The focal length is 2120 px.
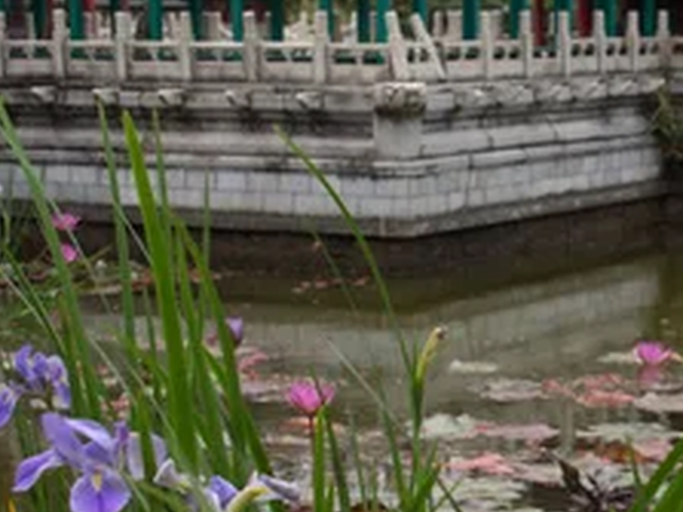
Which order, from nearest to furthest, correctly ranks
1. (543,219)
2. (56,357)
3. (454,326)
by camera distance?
1. (56,357)
2. (454,326)
3. (543,219)

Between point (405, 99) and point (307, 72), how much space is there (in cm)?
119

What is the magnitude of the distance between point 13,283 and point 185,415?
1001 millimetres

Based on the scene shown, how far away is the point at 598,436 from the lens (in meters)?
10.3

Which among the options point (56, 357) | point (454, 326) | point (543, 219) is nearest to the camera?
point (56, 357)

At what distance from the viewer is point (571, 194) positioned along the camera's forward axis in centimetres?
1893

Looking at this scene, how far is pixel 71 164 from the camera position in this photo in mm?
19098

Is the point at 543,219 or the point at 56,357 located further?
the point at 543,219

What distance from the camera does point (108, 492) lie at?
2837mm

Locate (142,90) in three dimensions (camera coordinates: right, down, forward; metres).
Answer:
(-1.69, -1.41, 18.45)

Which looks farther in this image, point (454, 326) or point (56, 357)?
point (454, 326)

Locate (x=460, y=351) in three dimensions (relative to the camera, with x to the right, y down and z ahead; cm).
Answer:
(75, 59, 1325)

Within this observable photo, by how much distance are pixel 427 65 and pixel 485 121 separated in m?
0.95

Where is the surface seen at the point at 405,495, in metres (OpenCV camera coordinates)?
(0.12, 0.44, 3.87)

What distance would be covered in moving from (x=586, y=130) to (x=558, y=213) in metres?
0.98

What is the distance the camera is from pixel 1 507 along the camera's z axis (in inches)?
353

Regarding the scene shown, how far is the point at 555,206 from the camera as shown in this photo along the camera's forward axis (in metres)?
18.7

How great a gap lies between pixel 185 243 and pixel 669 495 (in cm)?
92

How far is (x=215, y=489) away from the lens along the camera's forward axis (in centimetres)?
301

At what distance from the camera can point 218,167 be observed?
17865mm

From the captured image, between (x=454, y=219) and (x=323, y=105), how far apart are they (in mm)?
1404

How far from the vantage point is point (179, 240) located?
11.4 ft
